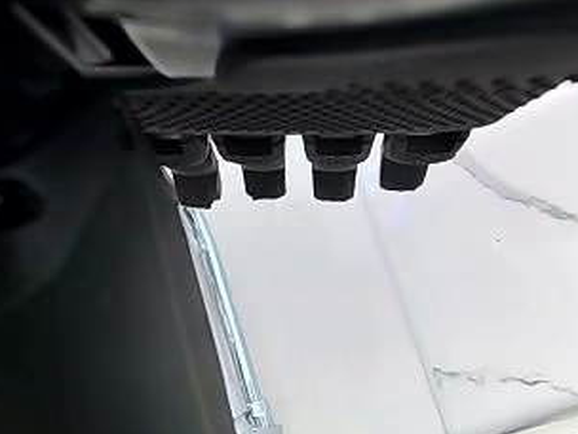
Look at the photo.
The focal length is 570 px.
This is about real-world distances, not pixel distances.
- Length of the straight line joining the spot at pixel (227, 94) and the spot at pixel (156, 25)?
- about 14 millimetres
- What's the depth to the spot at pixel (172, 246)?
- about 63 millimetres
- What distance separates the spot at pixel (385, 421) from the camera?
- about 460 millimetres
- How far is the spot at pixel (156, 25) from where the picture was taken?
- about 53 millimetres
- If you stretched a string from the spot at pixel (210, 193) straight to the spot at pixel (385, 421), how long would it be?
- about 382 millimetres
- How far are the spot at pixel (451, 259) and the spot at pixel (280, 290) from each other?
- about 153 millimetres
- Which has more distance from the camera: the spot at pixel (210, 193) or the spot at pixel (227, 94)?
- the spot at pixel (210, 193)
